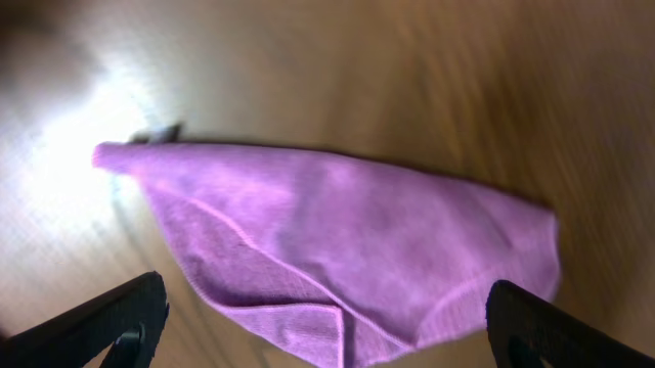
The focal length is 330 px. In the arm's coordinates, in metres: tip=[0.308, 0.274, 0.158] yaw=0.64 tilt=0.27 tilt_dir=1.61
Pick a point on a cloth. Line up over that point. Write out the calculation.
Cloth: pixel (344, 250)
Going straight down, the gripper lands at: (293, 189)
Error right in the image: about 0.042 m
Error up in the image: about -0.056 m
Image right, in the arm's axes = (cos(yaw), sin(yaw)) = (cos(0.64), sin(0.64)) = (0.802, 0.597)
Image up, in the arm's axes = (-sin(yaw), cos(yaw)) = (-0.597, 0.802)
Move = error right * image right + error up * image up = 0.042 * (0.802, 0.597) + (-0.056) * (-0.597, 0.802) = (0.067, -0.020) m
New position = tip + move = (0.308, 0.274) + (0.067, -0.020) = (0.375, 0.254) m
Length of the move = sqrt(0.067^2 + (-0.020)^2) = 0.070 m
Lined up already (within 0.02 m)? 0.070 >= 0.02, so no
